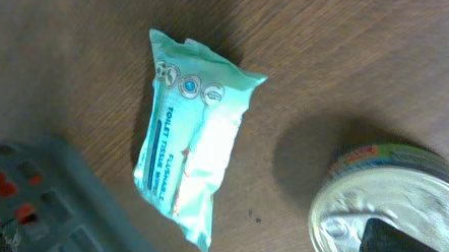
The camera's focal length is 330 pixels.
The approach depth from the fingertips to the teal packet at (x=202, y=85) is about 9.5 cm.
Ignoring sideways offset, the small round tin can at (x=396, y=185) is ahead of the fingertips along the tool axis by 5.0 cm.
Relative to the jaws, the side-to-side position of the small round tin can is 9.1 cm right.
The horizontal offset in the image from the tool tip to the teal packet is 0.4 cm right.
